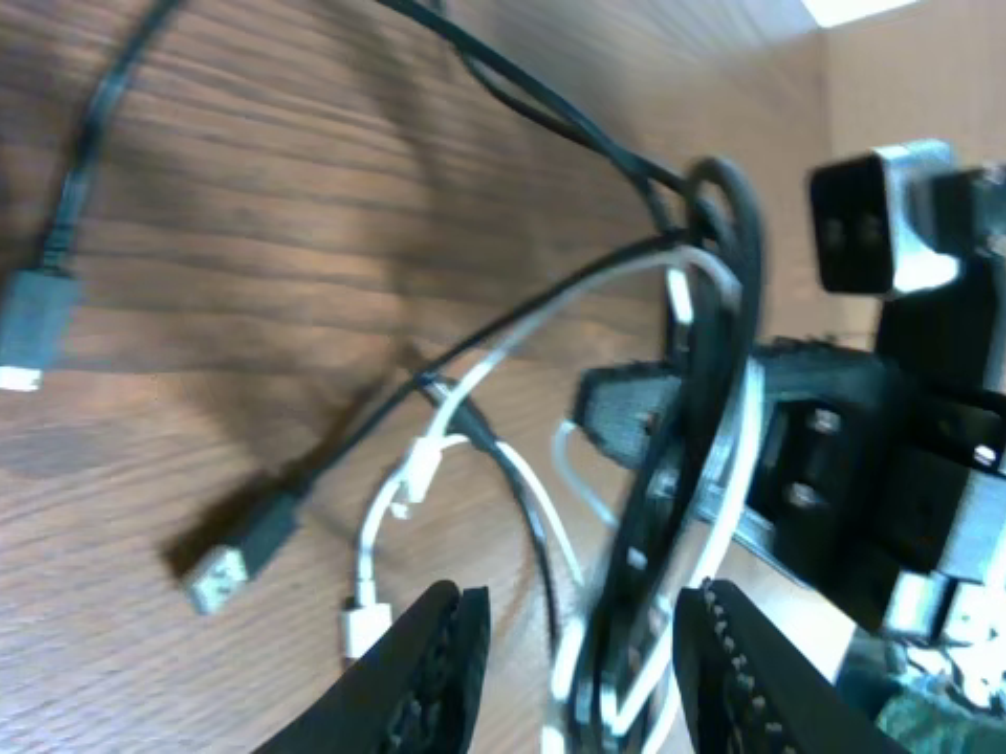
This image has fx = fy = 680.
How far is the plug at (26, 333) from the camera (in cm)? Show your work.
Actual span ≈ 2.5 cm
Endpoints: (8, 387), (48, 271)
Span in pixels = √((48 - 8)² + (387 - 271)²) = 123 px
Depth = focal length · actual span / span in pixels = 680 · 2.5 / 123 = 13.8 cm
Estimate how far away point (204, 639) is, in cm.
17.1
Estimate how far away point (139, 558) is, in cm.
15.9
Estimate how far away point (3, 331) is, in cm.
13.6
